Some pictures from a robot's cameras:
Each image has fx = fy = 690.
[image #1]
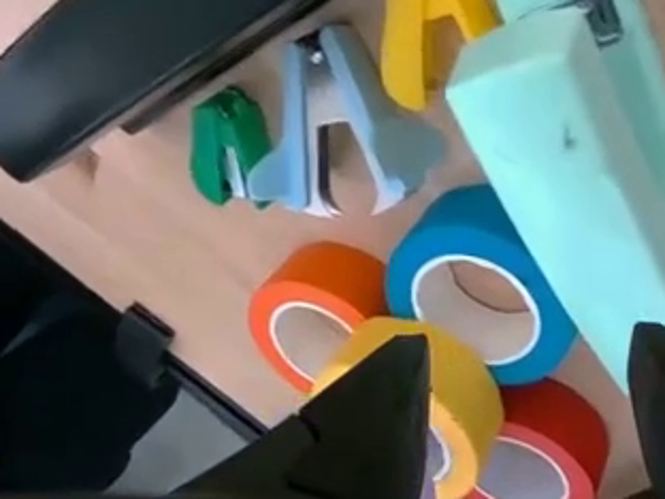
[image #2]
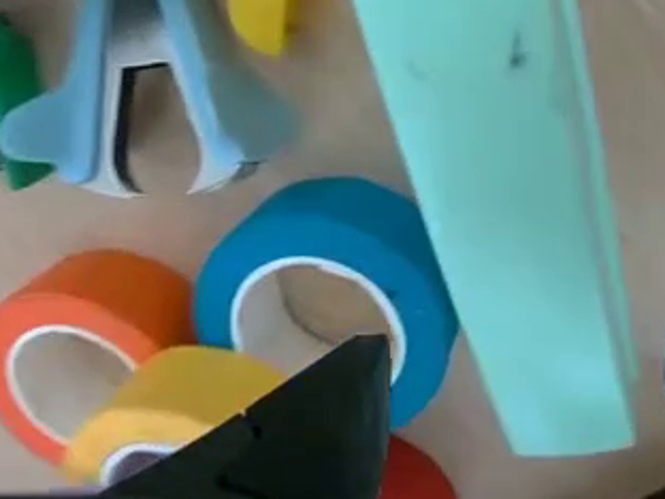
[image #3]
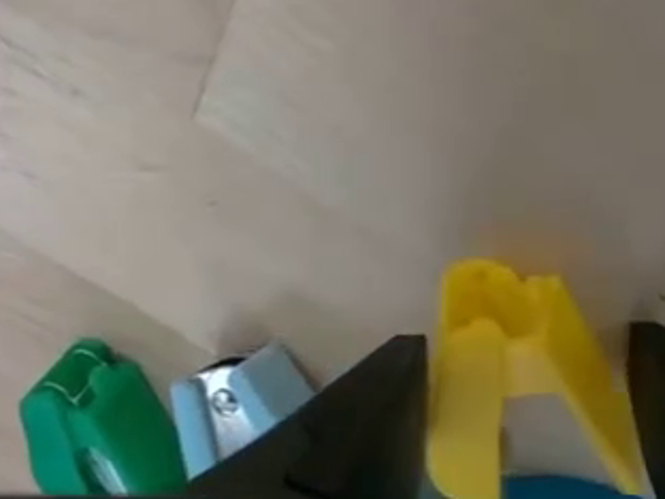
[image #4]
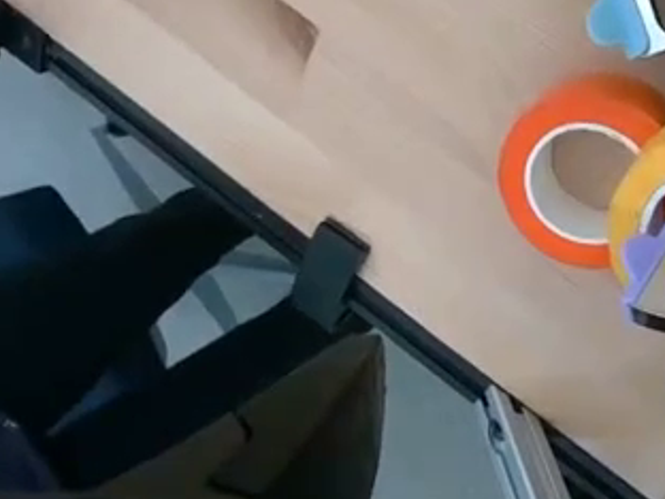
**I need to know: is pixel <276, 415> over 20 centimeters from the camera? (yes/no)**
no

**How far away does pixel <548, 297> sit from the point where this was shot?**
26.9 centimeters

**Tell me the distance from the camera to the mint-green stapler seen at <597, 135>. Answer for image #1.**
12.6 centimeters

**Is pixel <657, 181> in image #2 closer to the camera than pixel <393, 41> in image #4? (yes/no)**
yes

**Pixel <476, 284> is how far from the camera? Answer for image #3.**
9.1 centimeters

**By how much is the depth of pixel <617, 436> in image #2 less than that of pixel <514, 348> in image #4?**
15.2 centimeters

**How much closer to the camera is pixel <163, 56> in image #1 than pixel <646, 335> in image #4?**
7.4 centimeters

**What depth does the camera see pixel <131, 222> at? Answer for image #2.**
19.7 centimeters

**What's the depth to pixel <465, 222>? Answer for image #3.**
8.7 centimeters

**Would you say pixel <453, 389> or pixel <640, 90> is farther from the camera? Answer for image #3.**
pixel <453, 389>

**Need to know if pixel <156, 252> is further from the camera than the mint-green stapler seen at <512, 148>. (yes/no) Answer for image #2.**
yes

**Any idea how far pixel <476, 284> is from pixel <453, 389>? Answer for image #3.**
1.5 centimeters

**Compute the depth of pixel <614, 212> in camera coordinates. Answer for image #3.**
7.8 centimeters

